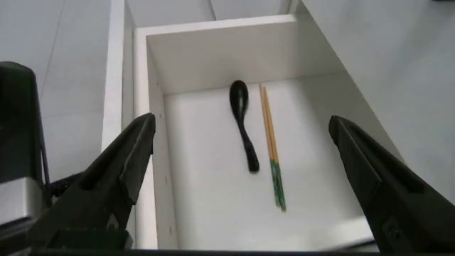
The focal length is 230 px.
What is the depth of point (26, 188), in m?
0.273
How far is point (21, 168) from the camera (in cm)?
28.6
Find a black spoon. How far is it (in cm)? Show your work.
Pixel: (239, 89)
Opposite edges: (236, 81), (250, 171)
Size in pixels = sqrt((250 - 236)**2 + (171 - 81)**2) = 91 px
Actual size ~ 16.1 cm
Depth = focal length * actual size / size in pixels = 230 * 16.1 / 91 = 40.7 cm
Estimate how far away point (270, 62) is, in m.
0.395
